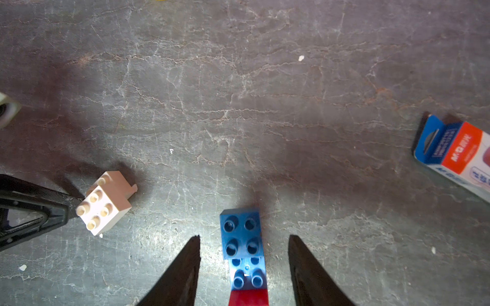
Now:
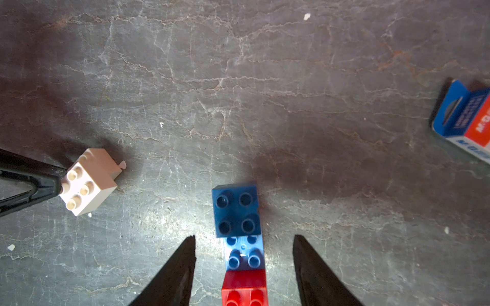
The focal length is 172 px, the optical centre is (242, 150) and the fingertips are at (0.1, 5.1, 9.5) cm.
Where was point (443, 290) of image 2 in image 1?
out of view
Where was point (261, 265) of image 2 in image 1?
[264, 284]
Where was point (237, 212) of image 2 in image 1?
[242, 235]
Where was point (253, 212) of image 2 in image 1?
[257, 235]
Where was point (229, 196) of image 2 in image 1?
[235, 221]
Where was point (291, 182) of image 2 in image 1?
[290, 205]
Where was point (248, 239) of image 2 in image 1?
[251, 260]
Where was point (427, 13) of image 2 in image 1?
[404, 57]
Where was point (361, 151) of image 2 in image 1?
[352, 176]
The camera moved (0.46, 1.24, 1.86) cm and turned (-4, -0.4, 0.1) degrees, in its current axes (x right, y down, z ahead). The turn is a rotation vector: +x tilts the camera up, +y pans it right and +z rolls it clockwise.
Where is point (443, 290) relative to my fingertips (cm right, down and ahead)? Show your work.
In image 1: out of view, so can't triangulate
Estimated depth ≈ 16.1 cm
Right of the camera ≈ 18.8 cm
Down from the camera ≈ 12.3 cm
From the fingertips = (right, down, depth) − fingertips = (18.8, 12.3, 16.1) − (0.1, 5.1, 9.5) = (18.7, 7.2, 6.6) cm
Would closing now pinch that exact spot? no
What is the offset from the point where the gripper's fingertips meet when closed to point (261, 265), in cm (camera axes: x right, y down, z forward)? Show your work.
In image 1: (264, 284)
Lens distortion: small
Without the rotation = (264, 284) rotated by (4, 0.4, -0.1) degrees = (264, 266)
Shift in x = 264 − 261 = 3 px, too small to triangulate
Estimated depth ≈ 13.3 cm
Right of the camera ≈ 1.5 cm
Down from the camera ≈ 8.3 cm
From the fingertips = (right, down, depth) − fingertips = (1.5, 8.3, 13.3) − (0.1, 5.1, 9.5) = (1.4, 3.2, 3.8) cm
Would closing now pinch that exact spot? no
